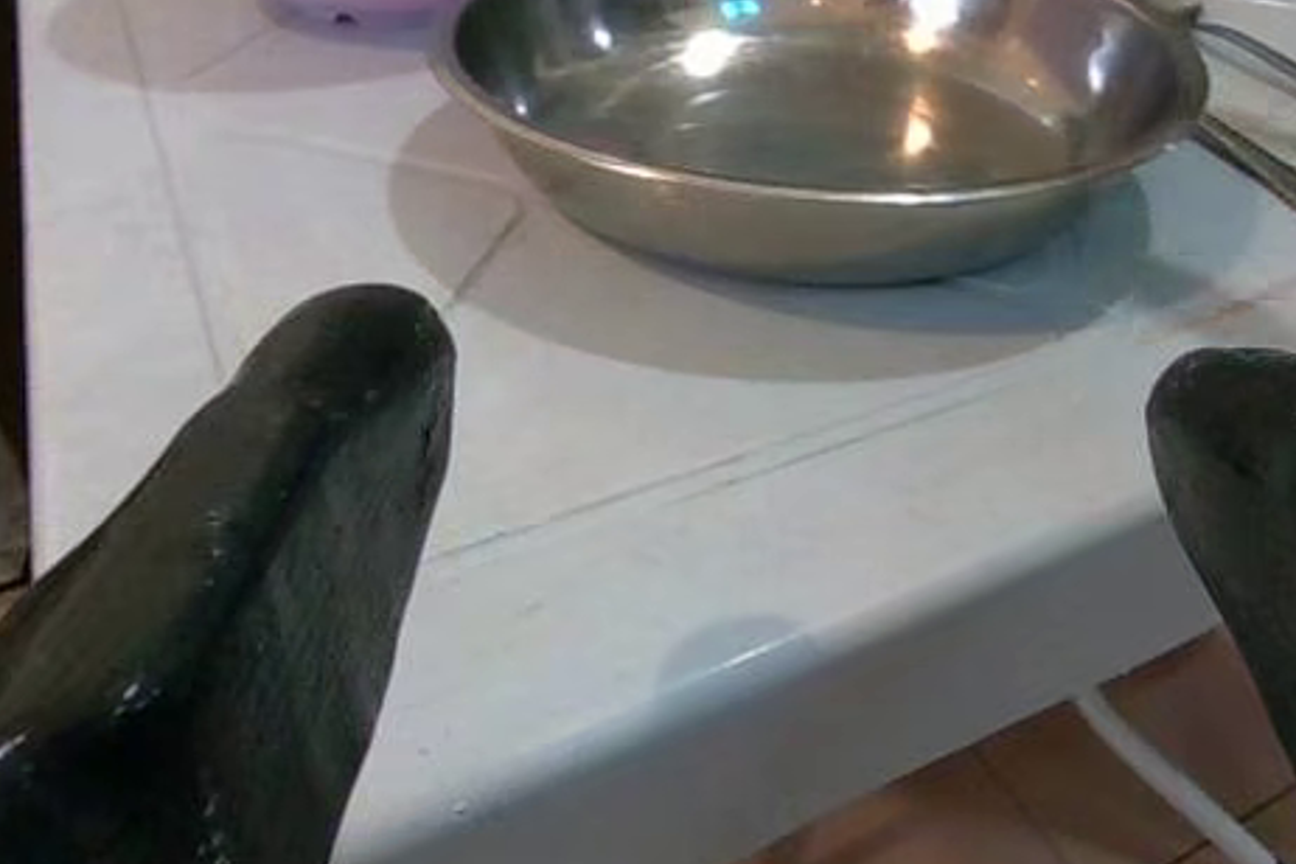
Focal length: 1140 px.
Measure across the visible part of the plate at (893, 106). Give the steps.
True span ≈ 13.8 cm
Edges: (446, 90), (1197, 117)
Span in the image = √((1197 - 446)² + (117 - 90)²) = 751 px
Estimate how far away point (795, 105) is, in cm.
26.4
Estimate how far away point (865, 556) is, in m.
0.156
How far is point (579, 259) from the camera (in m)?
0.215
